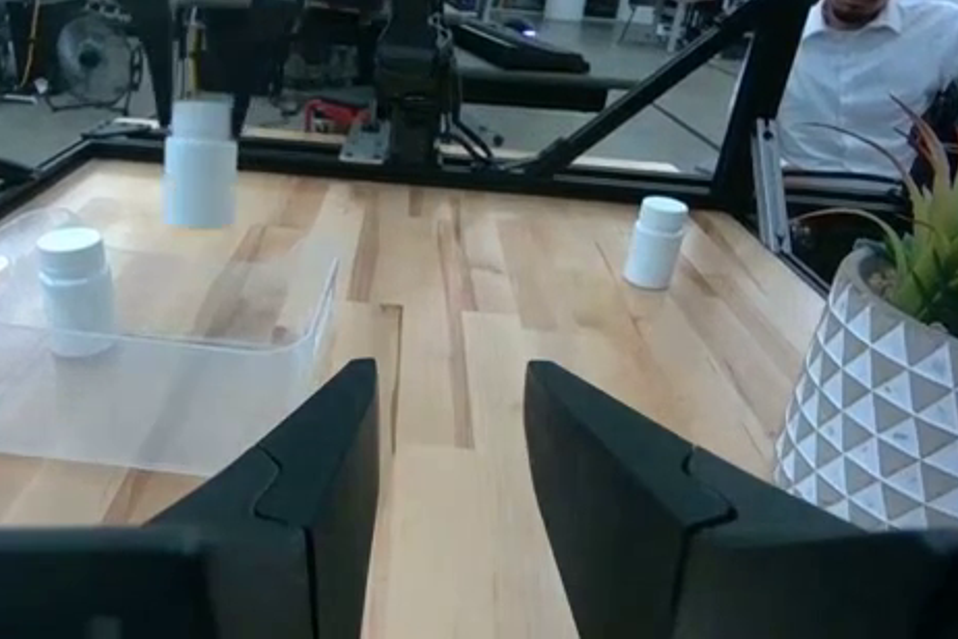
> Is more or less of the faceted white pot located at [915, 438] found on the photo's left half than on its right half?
less
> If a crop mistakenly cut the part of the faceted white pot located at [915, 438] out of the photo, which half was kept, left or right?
left
